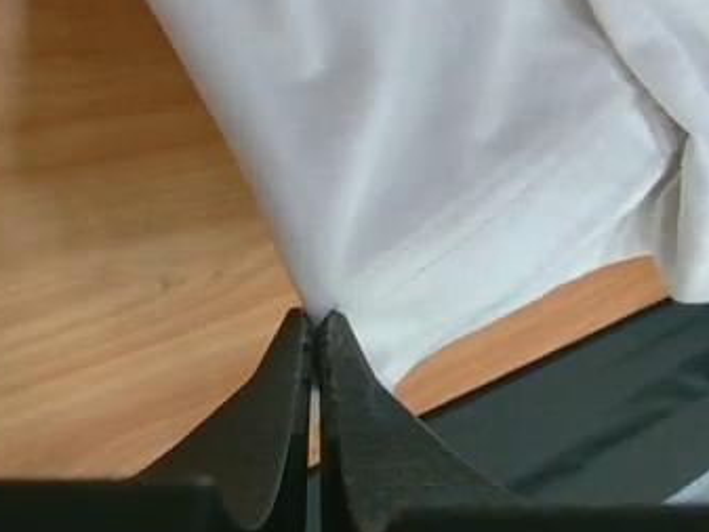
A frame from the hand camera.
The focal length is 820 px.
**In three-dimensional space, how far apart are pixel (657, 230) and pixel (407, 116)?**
The actual distance between pixel (657, 230) and pixel (407, 116) is close to 3.3 inches.

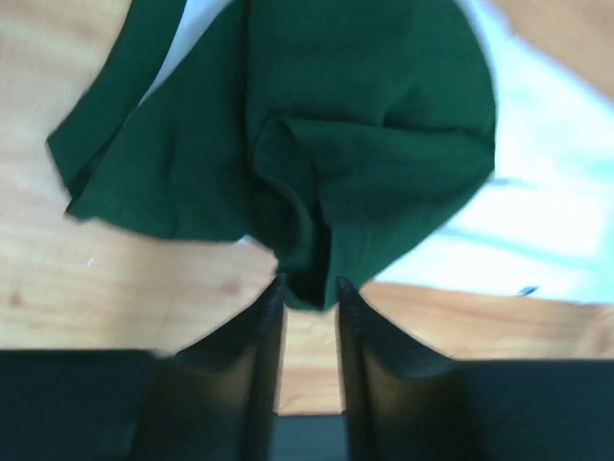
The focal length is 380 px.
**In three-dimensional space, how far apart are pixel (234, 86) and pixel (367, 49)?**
The actual distance between pixel (234, 86) and pixel (367, 49) is close to 3.6 inches.

